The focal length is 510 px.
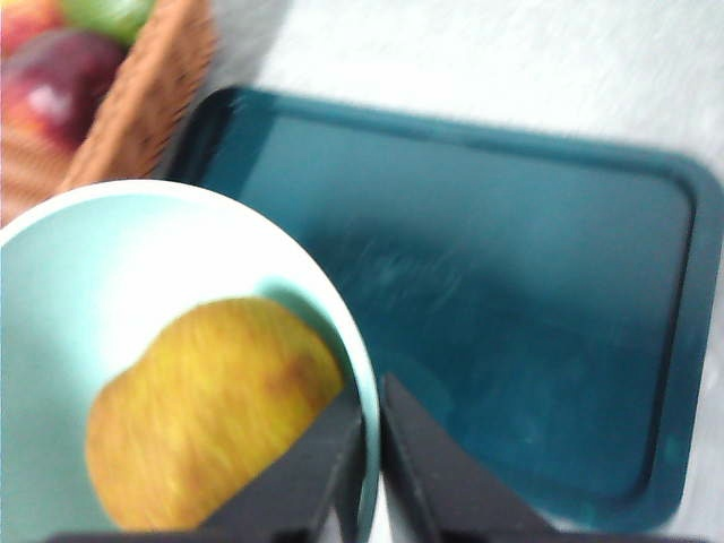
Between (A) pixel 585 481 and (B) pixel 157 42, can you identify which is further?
(B) pixel 157 42

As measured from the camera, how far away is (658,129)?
238 millimetres

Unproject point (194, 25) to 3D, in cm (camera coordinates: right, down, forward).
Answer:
(-9.2, -12.7, 26.5)

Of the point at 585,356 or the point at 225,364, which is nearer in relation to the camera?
the point at 225,364

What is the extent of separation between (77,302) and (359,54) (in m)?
0.21

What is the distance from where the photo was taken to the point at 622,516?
19.2 centimetres

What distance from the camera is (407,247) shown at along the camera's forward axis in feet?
0.80

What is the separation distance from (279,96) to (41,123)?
0.12m

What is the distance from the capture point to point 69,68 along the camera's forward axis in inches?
9.62

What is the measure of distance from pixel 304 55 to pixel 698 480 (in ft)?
0.91

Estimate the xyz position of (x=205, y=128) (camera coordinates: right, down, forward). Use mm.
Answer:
(-93, -80, 288)

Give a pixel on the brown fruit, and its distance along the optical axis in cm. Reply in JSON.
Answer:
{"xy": [209, 408], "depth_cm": 10.8}

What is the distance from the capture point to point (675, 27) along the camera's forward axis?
251 mm

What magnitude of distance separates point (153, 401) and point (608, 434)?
172mm

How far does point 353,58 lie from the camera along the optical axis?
0.28 meters

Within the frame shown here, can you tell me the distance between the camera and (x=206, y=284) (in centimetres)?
13.9

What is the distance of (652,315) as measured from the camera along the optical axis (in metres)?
0.21

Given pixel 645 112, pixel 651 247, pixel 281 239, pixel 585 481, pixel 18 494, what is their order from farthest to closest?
pixel 645 112 > pixel 651 247 > pixel 585 481 > pixel 18 494 > pixel 281 239
